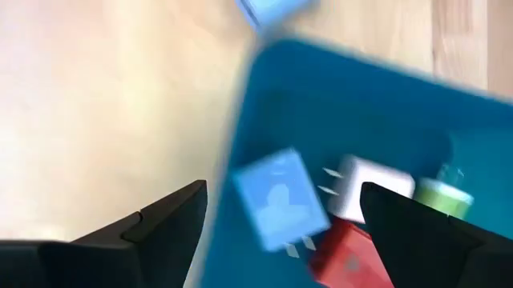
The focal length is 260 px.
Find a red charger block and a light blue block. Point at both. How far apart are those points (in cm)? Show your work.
Red charger block: pixel (346, 265), depth ≈ 17.8 cm
Light blue block: pixel (285, 212), depth ≈ 16.8 cm
Offset in the image plane ≈ 5.8 cm
Depth offset = 17.8 − 16.8 = 1.0 cm
Distance = √(offset in the image plane² + depth offset²) = √(5.8² + 1.0²) = 5.9 cm
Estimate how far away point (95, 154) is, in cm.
18.4
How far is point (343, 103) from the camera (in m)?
0.196
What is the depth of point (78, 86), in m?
0.181
